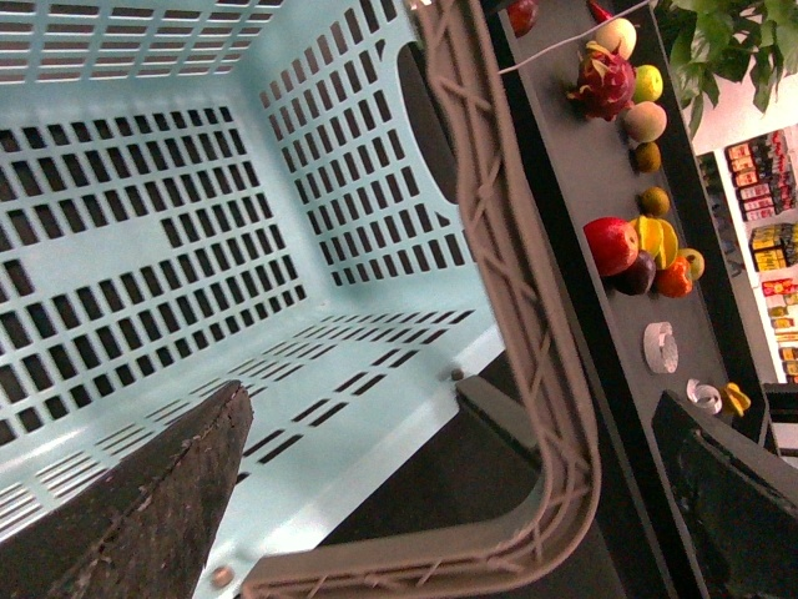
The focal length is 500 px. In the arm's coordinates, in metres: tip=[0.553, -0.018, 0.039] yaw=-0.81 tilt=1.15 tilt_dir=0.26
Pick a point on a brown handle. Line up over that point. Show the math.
Brown handle: pixel (524, 373)
Going straight down, the gripper lands at: (47, 466)
Error right in the image: about 0.018 m
Error up in the image: about 0.008 m
Image right, in the arm's axes = (cos(yaw), sin(yaw)) = (cos(-0.81), sin(-0.81)) = (0.689, -0.724)
Image up, in the arm's axes = (-sin(yaw), cos(yaw)) = (0.724, 0.689)
Move = error right * image right + error up * image up = 0.018 * (0.689, -0.724) + 0.008 * (0.724, 0.689) = (0.018, -0.008) m
Goal = tip + move = (0.553, -0.018) + (0.018, -0.008) = (0.571, -0.026) m
Length of the move = sqrt(0.018^2 + (-0.008)^2) = 0.01970 m
Already lined up (within 0.02 m)? 0.01970 < 0.02, so yes
